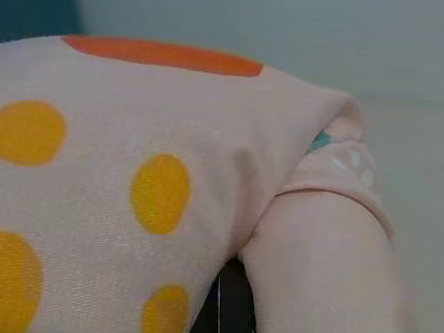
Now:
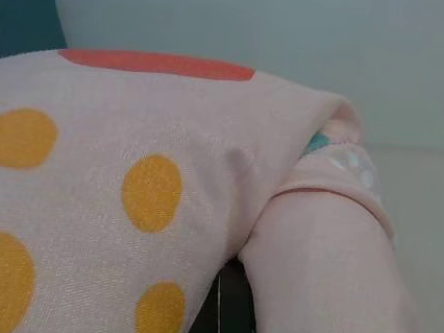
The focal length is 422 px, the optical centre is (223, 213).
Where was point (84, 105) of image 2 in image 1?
moved
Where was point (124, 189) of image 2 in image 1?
moved
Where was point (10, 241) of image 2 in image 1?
moved
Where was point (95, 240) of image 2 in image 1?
moved
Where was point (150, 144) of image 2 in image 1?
moved
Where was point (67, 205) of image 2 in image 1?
moved
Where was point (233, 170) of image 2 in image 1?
moved
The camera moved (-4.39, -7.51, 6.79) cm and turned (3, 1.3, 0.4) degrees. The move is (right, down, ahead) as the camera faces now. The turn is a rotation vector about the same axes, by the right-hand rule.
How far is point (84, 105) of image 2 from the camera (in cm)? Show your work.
Same point in image 1: it moved, so can't triangulate
Depth: about 7.3 cm
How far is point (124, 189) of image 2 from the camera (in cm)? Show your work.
Same point in image 1: it moved, so can't triangulate
Depth: about 6.7 cm
